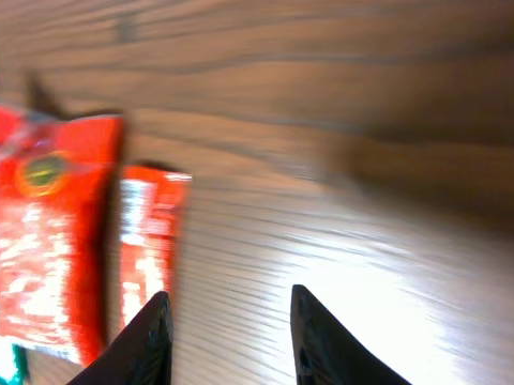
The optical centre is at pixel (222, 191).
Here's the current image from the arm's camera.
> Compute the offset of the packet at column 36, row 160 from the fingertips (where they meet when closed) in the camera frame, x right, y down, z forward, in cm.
[-10.1, -5.1, 9.4]
